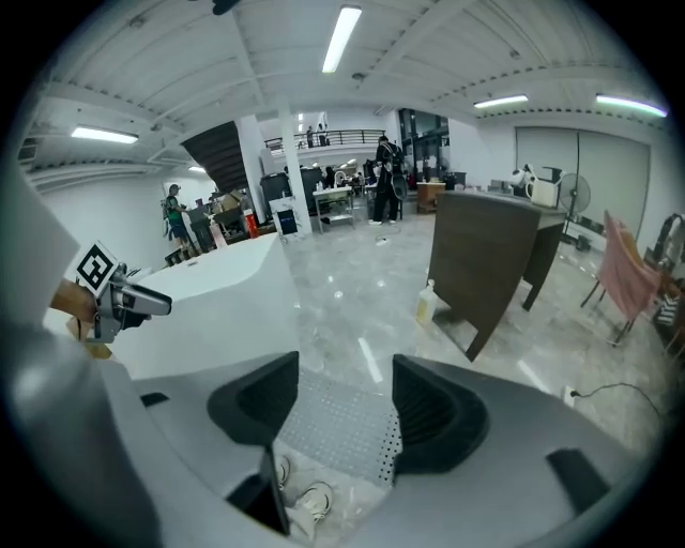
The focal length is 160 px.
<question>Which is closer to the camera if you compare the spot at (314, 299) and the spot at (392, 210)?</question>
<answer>The spot at (314, 299).</answer>
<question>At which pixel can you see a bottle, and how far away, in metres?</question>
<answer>(426, 303), 0.84 m</answer>
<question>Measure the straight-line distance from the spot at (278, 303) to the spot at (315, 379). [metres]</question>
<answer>0.43 m.</answer>
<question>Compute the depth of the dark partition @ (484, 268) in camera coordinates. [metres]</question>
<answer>0.52 m.</answer>
